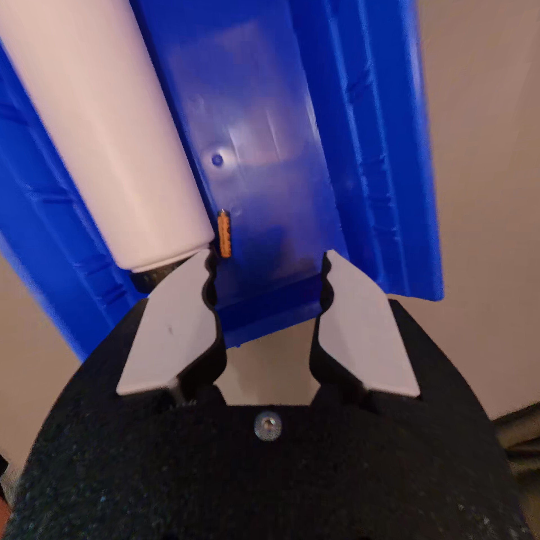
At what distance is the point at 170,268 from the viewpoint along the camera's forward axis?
0.490 ft

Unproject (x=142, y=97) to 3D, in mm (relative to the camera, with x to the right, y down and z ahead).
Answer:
(-73, -100, 131)

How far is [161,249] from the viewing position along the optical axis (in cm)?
14.1

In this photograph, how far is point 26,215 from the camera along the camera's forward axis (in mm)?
121

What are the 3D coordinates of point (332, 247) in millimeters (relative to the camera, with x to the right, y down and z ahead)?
(63, -22, 229)

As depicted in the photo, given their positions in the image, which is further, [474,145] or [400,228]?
[474,145]

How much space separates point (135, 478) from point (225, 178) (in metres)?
0.199

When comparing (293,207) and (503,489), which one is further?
(293,207)

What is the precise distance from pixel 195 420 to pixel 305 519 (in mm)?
27

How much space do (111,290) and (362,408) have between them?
168mm

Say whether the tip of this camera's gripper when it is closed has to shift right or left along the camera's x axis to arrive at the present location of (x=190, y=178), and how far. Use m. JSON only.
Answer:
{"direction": "left", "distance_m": 0.055}

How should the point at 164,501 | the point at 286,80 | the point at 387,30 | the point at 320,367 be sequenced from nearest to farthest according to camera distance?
the point at 164,501, the point at 320,367, the point at 387,30, the point at 286,80

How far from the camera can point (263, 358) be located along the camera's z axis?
259 millimetres

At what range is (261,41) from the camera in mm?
176

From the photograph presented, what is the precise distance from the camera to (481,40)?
0.633 ft

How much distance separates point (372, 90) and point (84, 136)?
0.161 meters

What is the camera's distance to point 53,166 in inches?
5.64

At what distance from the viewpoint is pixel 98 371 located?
0.063m

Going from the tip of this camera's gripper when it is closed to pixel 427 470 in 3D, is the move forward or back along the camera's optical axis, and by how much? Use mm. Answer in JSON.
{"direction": "back", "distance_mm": 100}

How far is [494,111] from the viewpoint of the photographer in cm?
21.0

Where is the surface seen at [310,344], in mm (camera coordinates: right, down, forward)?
(46, 86, 260)

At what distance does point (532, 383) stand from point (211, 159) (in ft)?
1.610

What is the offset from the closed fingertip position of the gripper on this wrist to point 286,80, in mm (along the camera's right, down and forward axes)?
(14, -143, 42)

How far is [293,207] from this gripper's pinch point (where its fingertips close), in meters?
0.088

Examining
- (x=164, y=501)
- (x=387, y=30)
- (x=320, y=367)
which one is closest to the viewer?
(x=164, y=501)

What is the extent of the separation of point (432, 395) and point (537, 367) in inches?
16.10

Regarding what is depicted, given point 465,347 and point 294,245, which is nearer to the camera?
point 294,245
